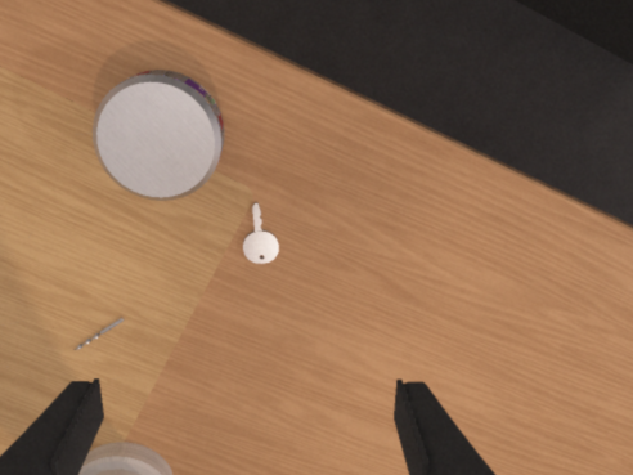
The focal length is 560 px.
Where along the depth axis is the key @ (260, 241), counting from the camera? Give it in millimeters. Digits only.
430
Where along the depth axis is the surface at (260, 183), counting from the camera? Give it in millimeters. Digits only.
414
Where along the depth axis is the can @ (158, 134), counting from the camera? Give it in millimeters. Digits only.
359
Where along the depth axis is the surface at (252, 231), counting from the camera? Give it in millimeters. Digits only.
429
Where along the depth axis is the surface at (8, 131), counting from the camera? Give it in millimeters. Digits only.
384
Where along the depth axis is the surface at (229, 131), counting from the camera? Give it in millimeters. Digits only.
397
